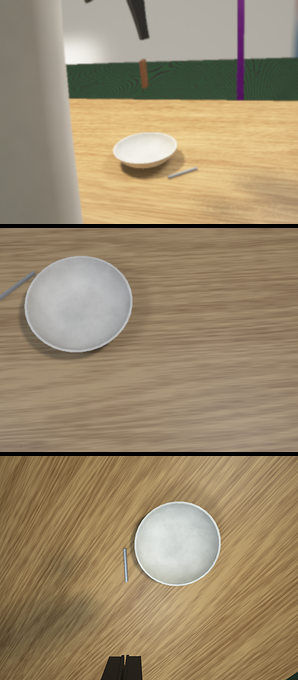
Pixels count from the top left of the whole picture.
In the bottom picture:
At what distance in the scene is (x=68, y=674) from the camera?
47.6 cm

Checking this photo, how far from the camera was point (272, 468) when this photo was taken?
300mm

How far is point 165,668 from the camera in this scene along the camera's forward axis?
17.46 inches

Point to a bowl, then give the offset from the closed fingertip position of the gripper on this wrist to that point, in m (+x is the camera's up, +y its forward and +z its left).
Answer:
(177, 543), offset (0.095, 0.248, -0.064)

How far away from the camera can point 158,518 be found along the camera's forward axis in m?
0.33

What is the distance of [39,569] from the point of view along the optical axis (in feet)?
1.28

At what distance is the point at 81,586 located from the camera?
15.58 inches

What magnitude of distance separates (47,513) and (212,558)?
310 millimetres

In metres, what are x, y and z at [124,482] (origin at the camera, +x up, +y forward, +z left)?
(0.146, 0.325, 0.042)

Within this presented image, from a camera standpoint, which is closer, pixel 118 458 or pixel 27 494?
pixel 118 458

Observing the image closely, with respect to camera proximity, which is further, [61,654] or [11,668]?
[11,668]

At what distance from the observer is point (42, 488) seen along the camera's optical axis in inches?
13.42

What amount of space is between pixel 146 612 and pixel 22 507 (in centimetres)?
31.1

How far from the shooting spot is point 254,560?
13.66 inches

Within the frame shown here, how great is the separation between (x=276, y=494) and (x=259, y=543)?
0.268 feet

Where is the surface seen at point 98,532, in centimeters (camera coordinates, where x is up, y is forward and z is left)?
(6.6, 35.7, 9.4)

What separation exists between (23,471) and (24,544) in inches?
5.18

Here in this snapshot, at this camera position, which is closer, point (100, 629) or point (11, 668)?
point (100, 629)
